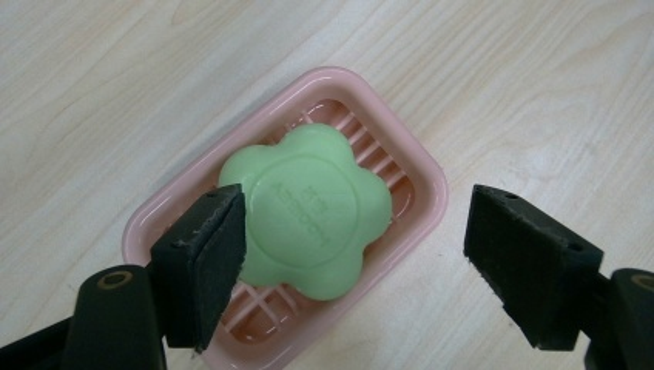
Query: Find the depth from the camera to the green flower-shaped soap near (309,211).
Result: From the viewpoint of this photo, the green flower-shaped soap near (309,211) is 4.5 inches away.
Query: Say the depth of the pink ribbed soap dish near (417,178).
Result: Measured from the camera, the pink ribbed soap dish near (417,178) is 5.8 inches away.
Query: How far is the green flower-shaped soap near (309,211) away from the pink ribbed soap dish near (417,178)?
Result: The 3D distance between the green flower-shaped soap near (309,211) and the pink ribbed soap dish near (417,178) comes to 2.3 inches.
